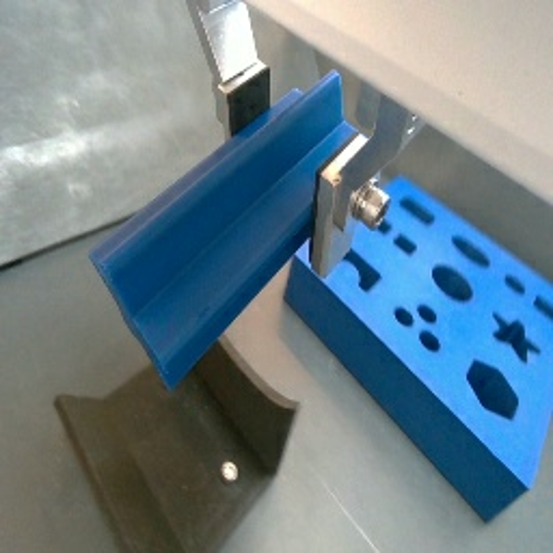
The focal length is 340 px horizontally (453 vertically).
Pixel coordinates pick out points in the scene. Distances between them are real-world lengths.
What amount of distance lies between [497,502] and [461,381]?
6.8cm

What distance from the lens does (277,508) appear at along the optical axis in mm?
243

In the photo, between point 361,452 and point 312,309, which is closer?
point 361,452

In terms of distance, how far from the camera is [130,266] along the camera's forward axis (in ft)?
0.348

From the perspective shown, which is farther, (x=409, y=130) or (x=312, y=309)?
(x=312, y=309)

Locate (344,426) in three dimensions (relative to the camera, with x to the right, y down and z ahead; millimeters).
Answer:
(64, 97, 290)

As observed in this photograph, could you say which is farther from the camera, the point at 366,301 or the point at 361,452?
the point at 366,301

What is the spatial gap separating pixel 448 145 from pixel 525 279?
0.193 metres

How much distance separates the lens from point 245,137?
134mm

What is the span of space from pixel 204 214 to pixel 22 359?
0.795 ft

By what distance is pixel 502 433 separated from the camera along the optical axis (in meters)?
0.252

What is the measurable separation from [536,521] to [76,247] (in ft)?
1.510

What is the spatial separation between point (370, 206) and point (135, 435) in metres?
0.214

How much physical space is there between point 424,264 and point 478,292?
57mm

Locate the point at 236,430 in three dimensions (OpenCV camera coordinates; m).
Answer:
(-0.026, 0.090, 0.262)

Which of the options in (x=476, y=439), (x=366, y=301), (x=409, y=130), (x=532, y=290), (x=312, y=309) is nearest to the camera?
(x=409, y=130)

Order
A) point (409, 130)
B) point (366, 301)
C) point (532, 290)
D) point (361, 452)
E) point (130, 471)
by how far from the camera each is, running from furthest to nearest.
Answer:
point (532, 290)
point (366, 301)
point (361, 452)
point (130, 471)
point (409, 130)

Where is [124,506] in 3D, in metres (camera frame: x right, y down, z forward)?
(-0.087, 0.103, 0.199)

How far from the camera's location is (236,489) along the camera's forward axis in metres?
0.238

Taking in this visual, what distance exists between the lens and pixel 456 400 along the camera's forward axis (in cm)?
26.3

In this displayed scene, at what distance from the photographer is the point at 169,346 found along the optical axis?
0.105 metres

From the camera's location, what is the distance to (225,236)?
12.7 cm

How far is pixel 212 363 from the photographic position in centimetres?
26.2
